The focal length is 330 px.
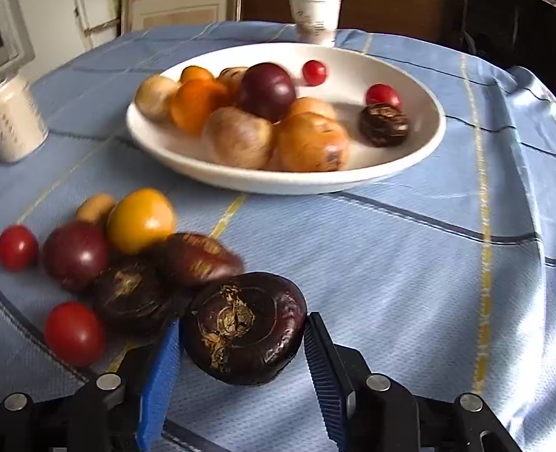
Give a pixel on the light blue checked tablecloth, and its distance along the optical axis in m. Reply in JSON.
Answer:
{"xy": [428, 275], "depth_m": 0.163}

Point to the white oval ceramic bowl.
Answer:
(418, 143)

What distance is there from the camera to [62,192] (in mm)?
216

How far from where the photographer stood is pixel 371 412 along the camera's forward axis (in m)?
0.071

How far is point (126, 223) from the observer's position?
5.93 inches

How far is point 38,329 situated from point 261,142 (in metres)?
0.167

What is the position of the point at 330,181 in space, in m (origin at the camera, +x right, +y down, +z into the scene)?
(0.027, -0.023, 0.162)

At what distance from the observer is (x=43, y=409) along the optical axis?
58mm

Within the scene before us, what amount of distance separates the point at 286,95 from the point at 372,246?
0.103 meters

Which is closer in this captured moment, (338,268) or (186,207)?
(338,268)

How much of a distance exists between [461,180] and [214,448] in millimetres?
234

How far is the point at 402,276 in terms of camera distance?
16.4 centimetres

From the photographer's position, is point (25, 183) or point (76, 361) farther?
point (25, 183)

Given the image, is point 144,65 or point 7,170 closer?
point 7,170

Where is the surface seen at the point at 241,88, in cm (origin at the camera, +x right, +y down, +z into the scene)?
(-2.3, -9.1, 20.0)

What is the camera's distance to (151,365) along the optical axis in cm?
8.1

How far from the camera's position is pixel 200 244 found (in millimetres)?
140

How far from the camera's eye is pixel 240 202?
0.659 feet

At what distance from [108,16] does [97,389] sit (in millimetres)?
1772
